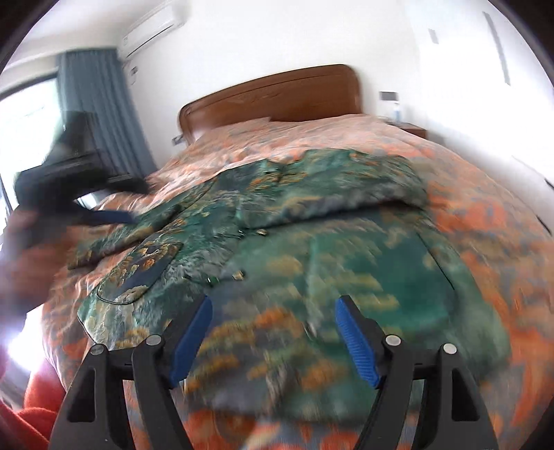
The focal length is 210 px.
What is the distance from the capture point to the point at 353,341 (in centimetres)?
8.6

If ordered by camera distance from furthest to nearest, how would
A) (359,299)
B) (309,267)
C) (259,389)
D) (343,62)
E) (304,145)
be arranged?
(343,62), (304,145), (309,267), (359,299), (259,389)

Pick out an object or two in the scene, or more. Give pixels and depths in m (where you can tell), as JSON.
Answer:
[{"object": "orange patterned quilt", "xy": [485, 193]}, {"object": "grey curtain", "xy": [100, 110]}, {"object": "brown wooden headboard", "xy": [273, 97], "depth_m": 1.596}, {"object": "green patterned jacket", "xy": [312, 256], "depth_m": 0.231}, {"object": "nightstand", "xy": [412, 130], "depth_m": 1.342}]

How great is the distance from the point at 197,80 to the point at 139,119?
88.2 centimetres

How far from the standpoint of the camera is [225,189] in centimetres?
52.4

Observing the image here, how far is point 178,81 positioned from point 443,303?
249.7 cm

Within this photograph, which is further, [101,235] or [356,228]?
[101,235]

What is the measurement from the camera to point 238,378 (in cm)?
13.1

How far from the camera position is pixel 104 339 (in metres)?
0.183

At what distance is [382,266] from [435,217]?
0.521 ft

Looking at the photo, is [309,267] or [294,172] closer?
[309,267]

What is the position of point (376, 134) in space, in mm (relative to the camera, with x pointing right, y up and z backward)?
(431, 437, -740)

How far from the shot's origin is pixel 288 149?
0.728 meters

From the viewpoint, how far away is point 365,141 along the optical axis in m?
0.671

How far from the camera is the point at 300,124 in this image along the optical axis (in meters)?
1.422

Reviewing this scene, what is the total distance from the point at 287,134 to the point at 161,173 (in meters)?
0.855

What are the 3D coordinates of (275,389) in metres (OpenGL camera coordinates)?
(0.002, -0.102, -0.120)

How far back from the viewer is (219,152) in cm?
127.1
